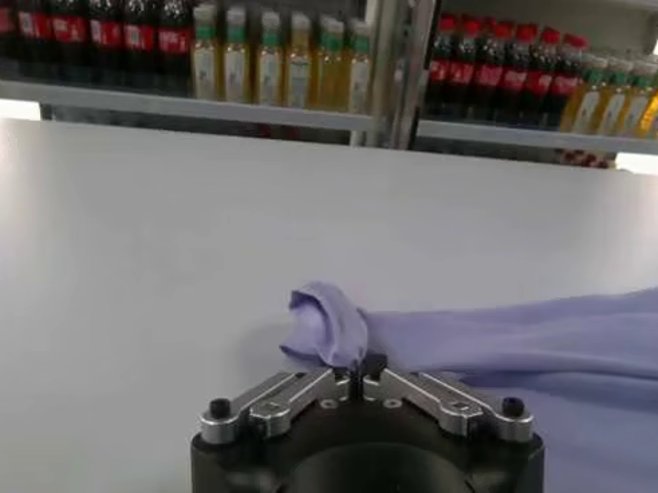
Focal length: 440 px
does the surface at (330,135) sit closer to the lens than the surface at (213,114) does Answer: No
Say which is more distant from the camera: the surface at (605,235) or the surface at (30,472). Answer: The surface at (605,235)
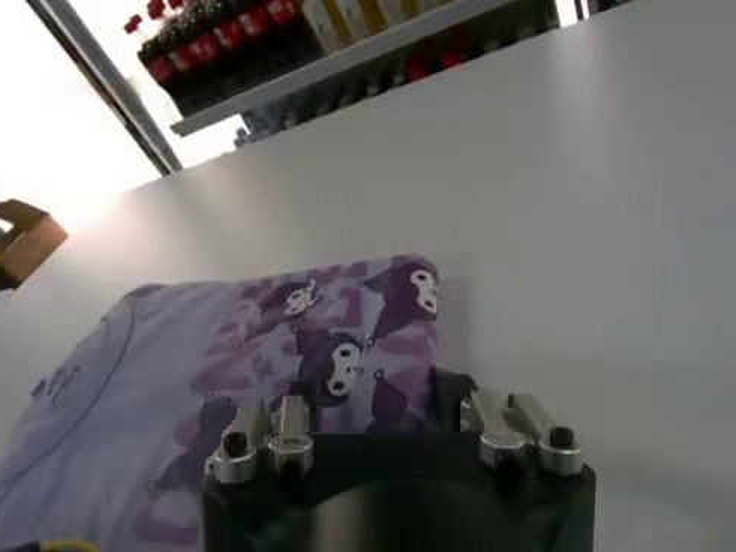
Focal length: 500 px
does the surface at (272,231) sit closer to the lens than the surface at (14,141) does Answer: Yes
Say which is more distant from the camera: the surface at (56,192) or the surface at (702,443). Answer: The surface at (56,192)
